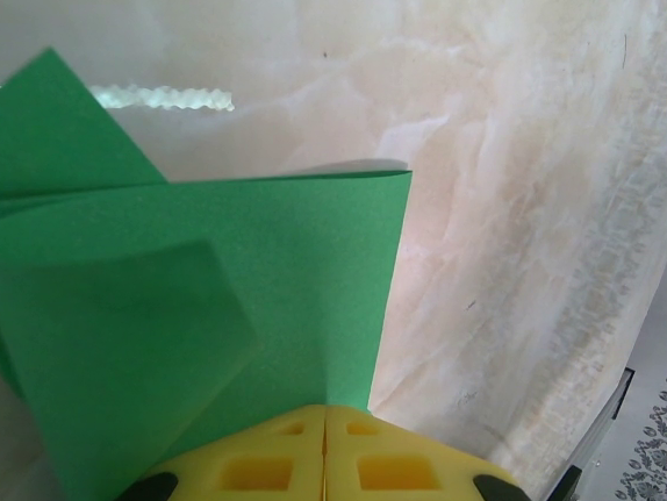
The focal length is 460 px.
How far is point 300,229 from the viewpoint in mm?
70

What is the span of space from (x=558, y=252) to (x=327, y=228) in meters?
0.138

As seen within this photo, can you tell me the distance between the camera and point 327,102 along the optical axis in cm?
6.8

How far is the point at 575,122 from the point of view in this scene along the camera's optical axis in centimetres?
14.7

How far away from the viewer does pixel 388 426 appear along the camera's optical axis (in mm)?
80

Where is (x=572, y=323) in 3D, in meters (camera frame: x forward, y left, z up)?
(0.242, -0.126, -0.039)

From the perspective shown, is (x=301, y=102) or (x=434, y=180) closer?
(x=301, y=102)

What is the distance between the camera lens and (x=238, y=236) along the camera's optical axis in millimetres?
63

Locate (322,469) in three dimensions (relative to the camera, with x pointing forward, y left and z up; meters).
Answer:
(0.066, 0.002, -0.032)

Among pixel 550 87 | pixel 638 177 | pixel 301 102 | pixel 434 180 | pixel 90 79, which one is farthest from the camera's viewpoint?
pixel 638 177

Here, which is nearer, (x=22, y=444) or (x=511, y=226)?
(x=22, y=444)

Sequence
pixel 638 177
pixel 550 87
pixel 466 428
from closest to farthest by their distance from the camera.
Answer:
1. pixel 550 87
2. pixel 466 428
3. pixel 638 177

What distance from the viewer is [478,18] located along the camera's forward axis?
0.293 feet

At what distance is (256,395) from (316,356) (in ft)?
0.045

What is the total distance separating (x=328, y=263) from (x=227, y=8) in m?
0.041

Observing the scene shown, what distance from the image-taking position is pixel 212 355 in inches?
2.60

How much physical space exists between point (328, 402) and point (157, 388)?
0.134 ft

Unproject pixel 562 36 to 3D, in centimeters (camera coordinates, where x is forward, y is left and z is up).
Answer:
(12.0, -5.9, 5.5)

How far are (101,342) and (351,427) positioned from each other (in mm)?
45

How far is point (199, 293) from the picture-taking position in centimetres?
6.1

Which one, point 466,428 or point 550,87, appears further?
point 466,428

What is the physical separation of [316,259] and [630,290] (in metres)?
0.359

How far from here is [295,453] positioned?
0.069 meters
